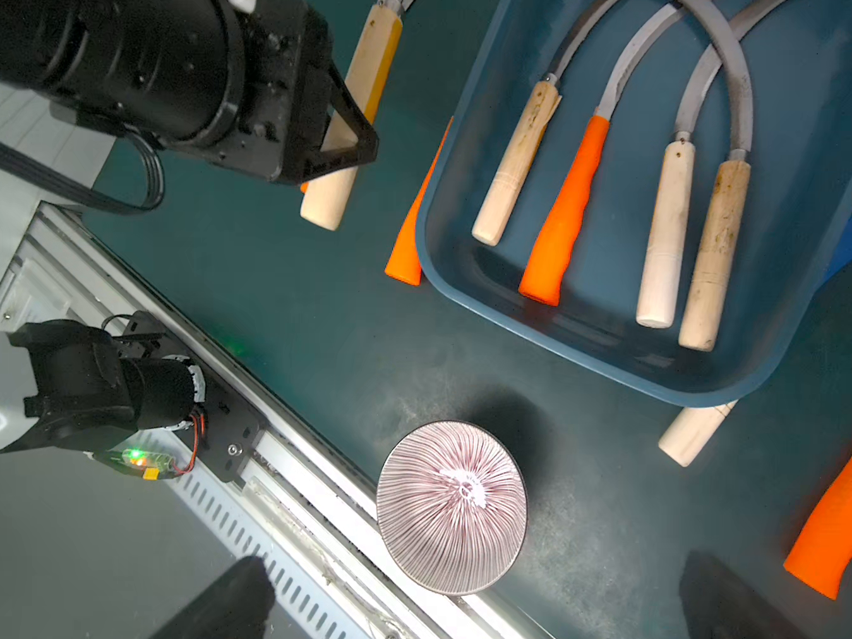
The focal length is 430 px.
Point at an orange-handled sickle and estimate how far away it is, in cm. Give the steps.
Pixel: (564, 223)
Edge pixels: (537, 300), (592, 116)
Apparent size = sqrt((592 - 537)**2 + (300 - 116)**2) = 192 px
Real size ~ 14.6 cm
Depth = focal length * real size / apparent size = 430 * 14.6 / 192 = 32.7 cm
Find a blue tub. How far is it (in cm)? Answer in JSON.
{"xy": [833, 49], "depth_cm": 31.0}
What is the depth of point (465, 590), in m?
0.297
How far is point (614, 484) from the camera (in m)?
0.331
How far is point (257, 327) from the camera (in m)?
0.427
